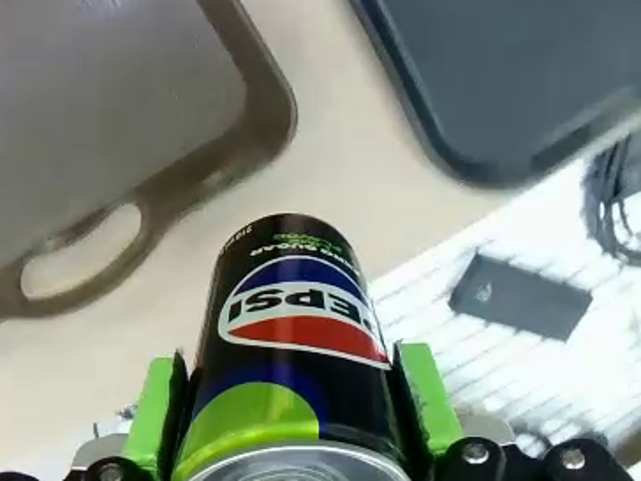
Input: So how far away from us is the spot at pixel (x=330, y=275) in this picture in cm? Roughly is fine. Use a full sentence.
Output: The distance from the camera to the spot at pixel (x=330, y=275) comes out to 16 centimeters.
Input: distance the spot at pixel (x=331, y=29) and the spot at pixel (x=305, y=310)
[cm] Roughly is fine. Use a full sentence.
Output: The distance from the spot at pixel (x=331, y=29) to the spot at pixel (x=305, y=310) is 22 centimeters.
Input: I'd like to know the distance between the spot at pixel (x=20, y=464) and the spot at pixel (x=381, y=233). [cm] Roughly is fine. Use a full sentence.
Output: The estimated distance from the spot at pixel (x=381, y=233) to the spot at pixel (x=20, y=464) is 31 centimeters.
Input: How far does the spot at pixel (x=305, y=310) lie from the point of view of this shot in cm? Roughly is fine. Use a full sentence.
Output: The camera depth at the spot at pixel (x=305, y=310) is 14 centimeters.
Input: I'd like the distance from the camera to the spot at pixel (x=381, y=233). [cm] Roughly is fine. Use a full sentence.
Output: The camera depth at the spot at pixel (x=381, y=233) is 38 centimeters.
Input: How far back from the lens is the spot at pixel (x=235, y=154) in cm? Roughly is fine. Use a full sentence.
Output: The estimated depth of the spot at pixel (x=235, y=154) from the camera is 32 centimeters.
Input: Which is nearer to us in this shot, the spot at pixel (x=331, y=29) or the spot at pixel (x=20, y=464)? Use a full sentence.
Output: In this photo, of the spot at pixel (x=331, y=29) and the spot at pixel (x=20, y=464), the one closer to the camera is the spot at pixel (x=331, y=29).
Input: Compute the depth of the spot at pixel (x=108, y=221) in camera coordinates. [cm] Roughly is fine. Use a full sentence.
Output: In this image, the depth of the spot at pixel (x=108, y=221) is roughly 34 centimeters.
